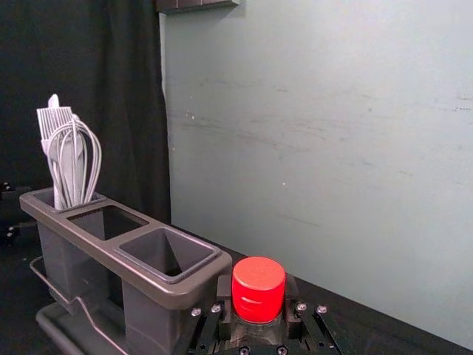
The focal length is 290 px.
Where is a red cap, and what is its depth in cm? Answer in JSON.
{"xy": [258, 285], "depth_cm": 12.6}
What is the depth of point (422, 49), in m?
0.535
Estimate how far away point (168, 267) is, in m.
0.249
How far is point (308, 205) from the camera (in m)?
0.742
